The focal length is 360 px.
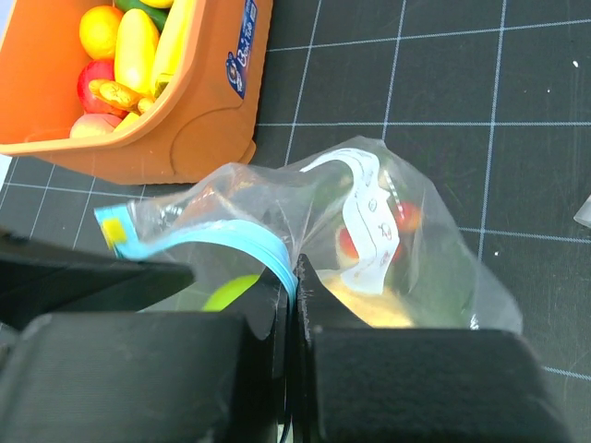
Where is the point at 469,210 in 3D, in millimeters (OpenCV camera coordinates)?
(162, -10, 338)

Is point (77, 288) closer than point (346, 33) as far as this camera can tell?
Yes

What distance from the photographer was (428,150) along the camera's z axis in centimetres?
36.6

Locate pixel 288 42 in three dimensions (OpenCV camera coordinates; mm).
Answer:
(-11, -231, 467)

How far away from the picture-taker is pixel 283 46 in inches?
18.44

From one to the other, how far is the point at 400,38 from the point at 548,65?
6.02 inches

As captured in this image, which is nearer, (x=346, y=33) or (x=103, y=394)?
(x=103, y=394)

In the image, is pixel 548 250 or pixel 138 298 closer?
pixel 138 298

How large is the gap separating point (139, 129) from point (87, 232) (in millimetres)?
303

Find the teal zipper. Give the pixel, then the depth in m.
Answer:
[222,239], 0.118 m

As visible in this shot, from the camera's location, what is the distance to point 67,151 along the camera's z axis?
322mm

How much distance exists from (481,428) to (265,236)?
9.1cm

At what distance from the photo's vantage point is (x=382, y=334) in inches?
1.32

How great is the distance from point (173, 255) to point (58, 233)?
0.461 metres

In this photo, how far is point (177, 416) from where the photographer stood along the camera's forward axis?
1.13 inches

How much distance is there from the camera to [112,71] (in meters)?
0.439

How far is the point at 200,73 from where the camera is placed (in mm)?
310

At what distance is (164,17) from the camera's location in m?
0.431
